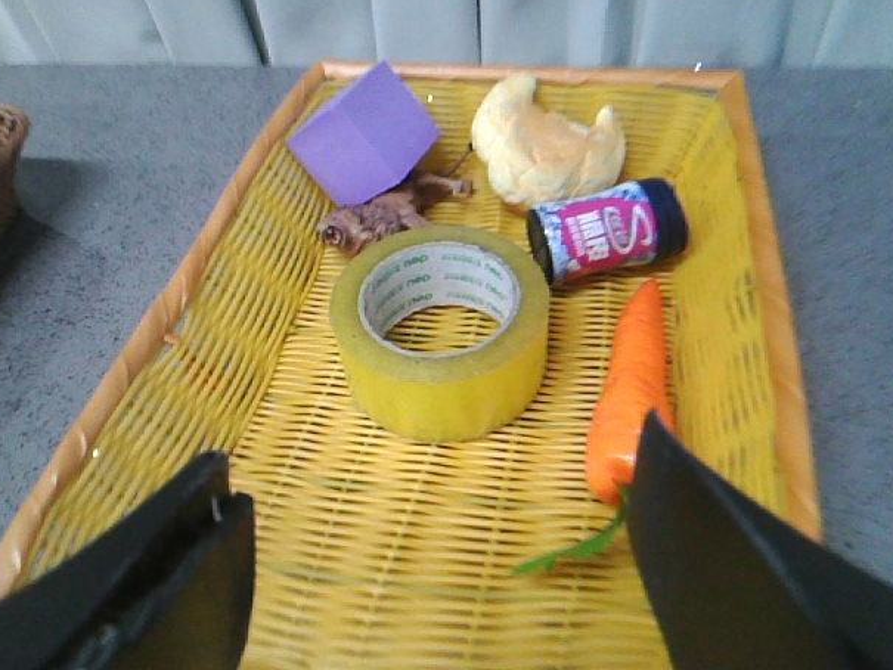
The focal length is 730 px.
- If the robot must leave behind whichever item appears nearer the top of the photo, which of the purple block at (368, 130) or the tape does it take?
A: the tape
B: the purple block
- A: the tape
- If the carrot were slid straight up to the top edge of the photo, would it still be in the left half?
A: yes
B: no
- B: no
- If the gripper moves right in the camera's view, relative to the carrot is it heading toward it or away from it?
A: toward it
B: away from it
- A: toward it
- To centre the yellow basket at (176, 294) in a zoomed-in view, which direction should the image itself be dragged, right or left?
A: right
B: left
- A: right
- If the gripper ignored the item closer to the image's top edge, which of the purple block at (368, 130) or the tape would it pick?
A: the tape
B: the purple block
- A: the tape
